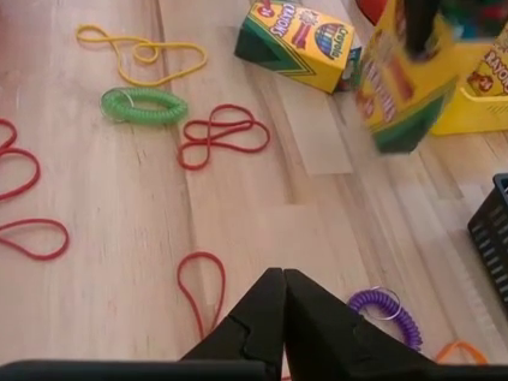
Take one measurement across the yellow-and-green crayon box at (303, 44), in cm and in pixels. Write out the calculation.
Physical span: about 9.6 cm
Opposite edges: (244, 21), (346, 61)
Span in pixels = sqrt((346 - 244)^2 + (61 - 21)^2) = 110 px
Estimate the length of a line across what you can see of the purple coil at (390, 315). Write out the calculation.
Physical span: about 4.9 cm
Opposite edges: (356, 293), (421, 335)
Span in pixels = sqrt((421 - 356)^2 + (335 - 293)^2) = 77 px
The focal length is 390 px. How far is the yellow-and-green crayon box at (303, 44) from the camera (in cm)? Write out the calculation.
Depth = focal length * physical span / span in pixels = 390 * 9.6 / 110 = 34.0 cm
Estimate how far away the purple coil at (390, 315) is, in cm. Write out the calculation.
Depth = focal length * physical span / span in pixels = 390 * 4.9 / 77 = 24.8 cm
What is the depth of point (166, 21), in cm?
35.7
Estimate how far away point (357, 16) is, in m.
0.439
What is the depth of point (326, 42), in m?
0.347
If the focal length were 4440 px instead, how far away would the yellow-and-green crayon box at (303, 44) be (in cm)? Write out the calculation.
Depth = focal length * physical span / span in pixels = 4440 * 9.6 / 110 = 387.5 cm
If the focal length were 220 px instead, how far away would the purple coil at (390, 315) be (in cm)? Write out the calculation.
Depth = focal length * physical span / span in pixels = 220 * 4.9 / 77 = 14.0 cm
